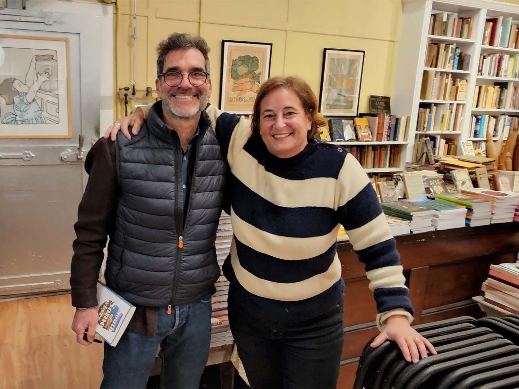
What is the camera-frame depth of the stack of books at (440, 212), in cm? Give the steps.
Opposite edges: (405, 201), (466, 212)
Actual size across the line of sight ≈ 35.1 cm
Size in pixels = √((466 - 405)² + (212 - 201)²) = 62 px
Focal length ≈ 440 px
Depth = focal length · actual size / size in pixels = 440 · 35.1 / 62 = 249.1 cm
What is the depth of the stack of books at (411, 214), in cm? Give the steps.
Opposite edges: (382, 209), (434, 226)
Actual size across the line of sight ≈ 29.5 cm
Size in pixels = √((434 - 382)² + (226 - 209)²) = 55 px
Depth = focal length · actual size / size in pixels = 440 · 29.5 / 55 = 236.0 cm
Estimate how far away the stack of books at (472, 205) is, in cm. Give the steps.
Opposite edges: (434, 198), (491, 210)
Actual size across the line of sight ≈ 33.8 cm
Size in pixels = √((491 - 434)² + (210 - 198)²) = 58 px
Depth = focal length · actual size / size in pixels = 440 · 33.8 / 58 = 256.4 cm
